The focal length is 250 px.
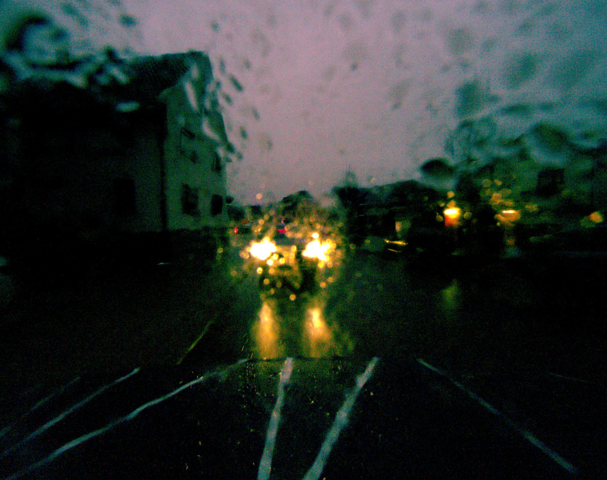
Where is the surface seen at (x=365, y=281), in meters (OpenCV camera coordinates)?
(1.79, 1.22, 7.69)

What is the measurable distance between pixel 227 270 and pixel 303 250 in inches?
151

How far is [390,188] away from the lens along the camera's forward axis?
185 ft

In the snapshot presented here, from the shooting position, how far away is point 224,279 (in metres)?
8.08

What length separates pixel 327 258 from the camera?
42.6 feet

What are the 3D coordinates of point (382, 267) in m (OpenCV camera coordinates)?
(3.12, 1.08, 10.51)

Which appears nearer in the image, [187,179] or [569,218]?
[187,179]

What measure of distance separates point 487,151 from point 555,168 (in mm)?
21525

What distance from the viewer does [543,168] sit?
23.9m

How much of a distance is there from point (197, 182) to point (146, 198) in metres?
3.35

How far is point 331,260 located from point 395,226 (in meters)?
12.4

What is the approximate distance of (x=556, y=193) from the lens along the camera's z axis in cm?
2322

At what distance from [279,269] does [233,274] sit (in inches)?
108

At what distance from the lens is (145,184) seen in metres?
10.3

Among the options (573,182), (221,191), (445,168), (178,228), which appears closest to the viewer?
(445,168)

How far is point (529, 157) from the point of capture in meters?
28.0

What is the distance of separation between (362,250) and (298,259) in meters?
11.0

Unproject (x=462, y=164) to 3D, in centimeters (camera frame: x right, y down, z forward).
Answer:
(564, -271, 937)

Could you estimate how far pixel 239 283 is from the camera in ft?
24.4

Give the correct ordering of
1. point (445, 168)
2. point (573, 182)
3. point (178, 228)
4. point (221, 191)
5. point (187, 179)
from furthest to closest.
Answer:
1. point (573, 182)
2. point (221, 191)
3. point (187, 179)
4. point (178, 228)
5. point (445, 168)

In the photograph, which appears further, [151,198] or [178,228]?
[178,228]

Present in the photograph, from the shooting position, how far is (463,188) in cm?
942

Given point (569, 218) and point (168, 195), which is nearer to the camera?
point (168, 195)
